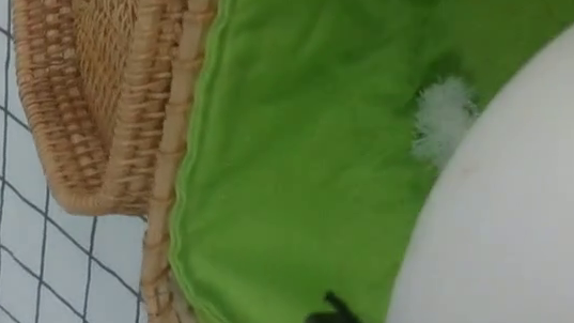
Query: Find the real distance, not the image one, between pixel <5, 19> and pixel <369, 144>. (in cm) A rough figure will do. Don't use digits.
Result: Twenty-nine centimetres.
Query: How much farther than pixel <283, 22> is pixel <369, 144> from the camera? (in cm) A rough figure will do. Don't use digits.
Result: Four centimetres.
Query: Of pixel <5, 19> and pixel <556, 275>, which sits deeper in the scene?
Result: Pixel <5, 19>.
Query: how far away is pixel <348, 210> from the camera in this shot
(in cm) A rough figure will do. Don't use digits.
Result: Twenty-eight centimetres.
